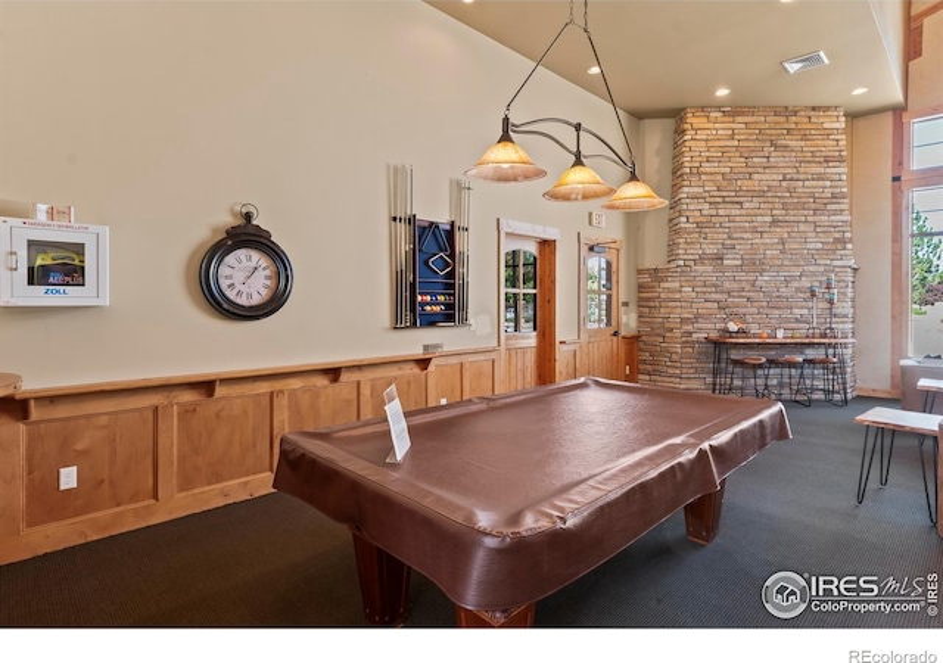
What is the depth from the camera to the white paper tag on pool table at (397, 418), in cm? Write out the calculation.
Edge pixels: (394, 383), (399, 463)
Actual size parallel to the image plane ≈ 29.1 cm
Size in pixels = √((399 − 394)² + (463 − 383)²) = 80 px
Focal length ≈ 490 px
Distance from the camera = focal length × actual size / size in pixels = 490 × 29.1 / 80 = 178.2 cm
